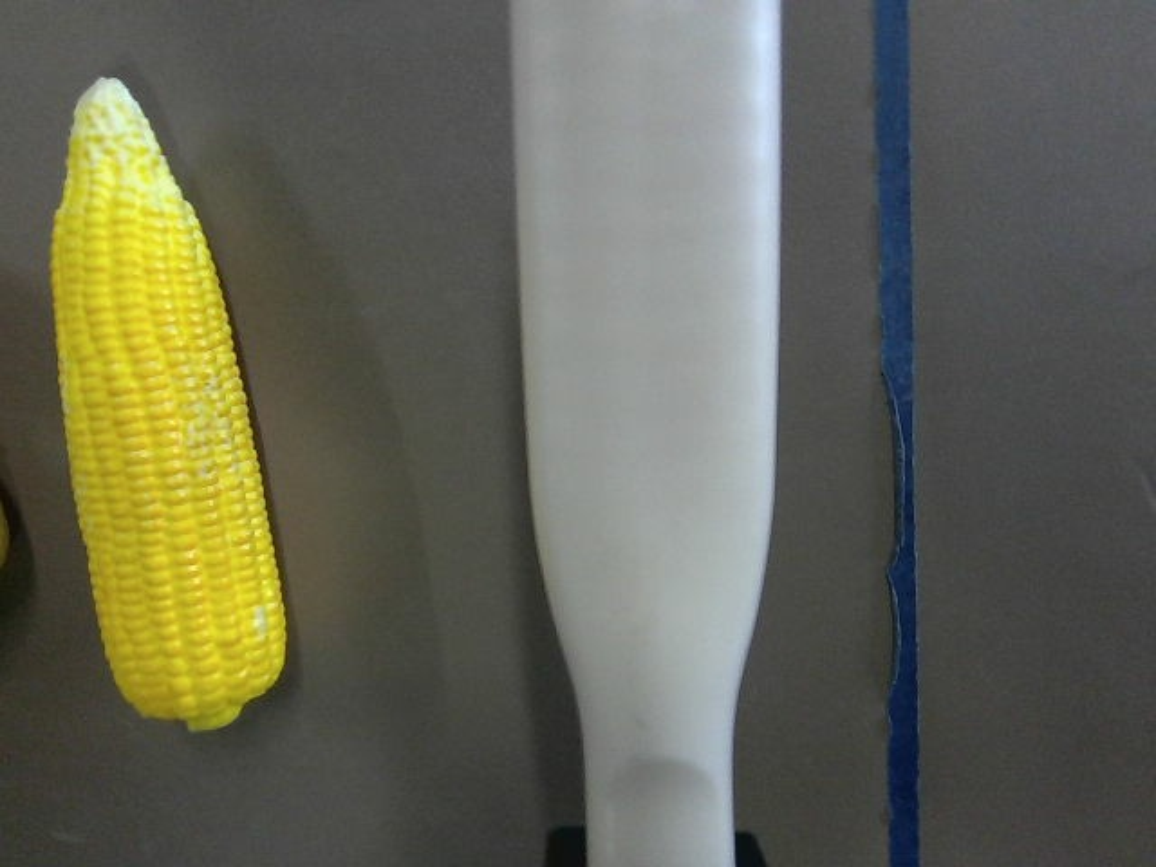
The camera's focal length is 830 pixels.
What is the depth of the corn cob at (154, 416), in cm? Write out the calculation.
Physical size ≈ 19.1 cm
Edges: (91, 89), (214, 727)
Apparent size = √((214 − 91)² + (727 − 89)²) = 650 px
Distance from the camera = focal length × physical size / apparent size = 830 × 19.1 / 650 = 24.4 cm
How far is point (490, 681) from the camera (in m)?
0.288
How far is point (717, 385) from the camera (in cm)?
11.1
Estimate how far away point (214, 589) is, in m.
0.242
